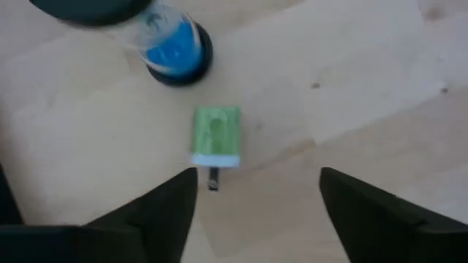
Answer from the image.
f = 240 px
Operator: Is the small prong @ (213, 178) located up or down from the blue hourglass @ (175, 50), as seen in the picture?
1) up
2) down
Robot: 2)
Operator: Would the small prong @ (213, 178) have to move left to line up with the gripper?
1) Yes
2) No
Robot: 2)
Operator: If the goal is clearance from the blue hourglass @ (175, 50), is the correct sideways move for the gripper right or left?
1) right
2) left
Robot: 1)
